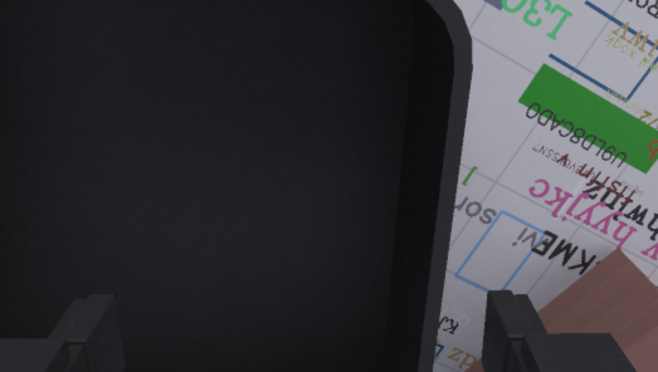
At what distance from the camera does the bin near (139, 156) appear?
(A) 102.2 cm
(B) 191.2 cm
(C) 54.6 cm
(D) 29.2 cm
D
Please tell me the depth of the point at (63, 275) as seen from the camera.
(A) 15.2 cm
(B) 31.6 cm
B
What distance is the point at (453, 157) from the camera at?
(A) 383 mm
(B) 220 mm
B
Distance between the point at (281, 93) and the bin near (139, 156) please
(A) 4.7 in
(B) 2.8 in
B
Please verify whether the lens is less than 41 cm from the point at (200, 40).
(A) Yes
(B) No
A
